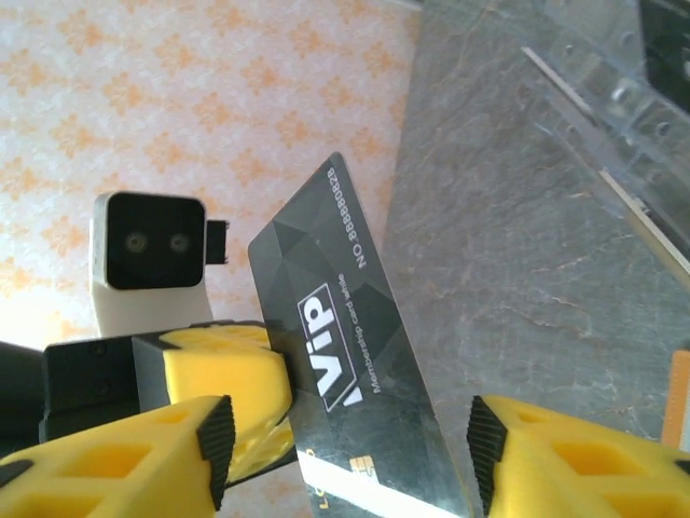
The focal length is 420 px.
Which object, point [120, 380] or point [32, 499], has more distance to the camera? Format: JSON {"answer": "point [120, 380]"}
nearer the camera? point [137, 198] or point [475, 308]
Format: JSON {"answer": "point [137, 198]"}
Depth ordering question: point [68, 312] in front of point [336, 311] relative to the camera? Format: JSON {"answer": false}
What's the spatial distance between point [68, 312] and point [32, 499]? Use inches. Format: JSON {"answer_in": 26.8}
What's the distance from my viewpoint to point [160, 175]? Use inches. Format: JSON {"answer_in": 24.9}
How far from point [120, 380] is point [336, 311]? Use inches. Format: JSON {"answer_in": 4.1}
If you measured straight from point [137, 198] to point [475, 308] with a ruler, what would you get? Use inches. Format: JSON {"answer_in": 13.1}
